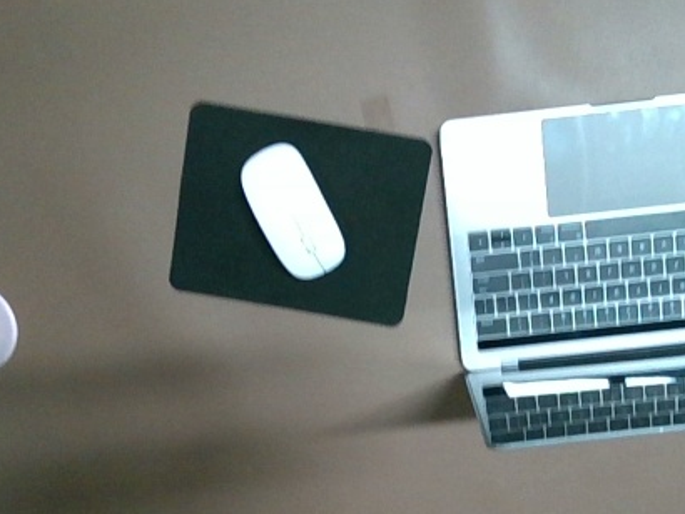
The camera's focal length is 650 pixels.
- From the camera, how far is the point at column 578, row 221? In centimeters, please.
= 53.4
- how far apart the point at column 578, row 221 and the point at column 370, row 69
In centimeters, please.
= 21.5
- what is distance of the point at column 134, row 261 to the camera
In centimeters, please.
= 58.1
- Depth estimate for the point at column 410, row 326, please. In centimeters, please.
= 55.9
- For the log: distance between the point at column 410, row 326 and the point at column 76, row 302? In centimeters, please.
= 29.5
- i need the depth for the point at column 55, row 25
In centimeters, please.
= 57.6
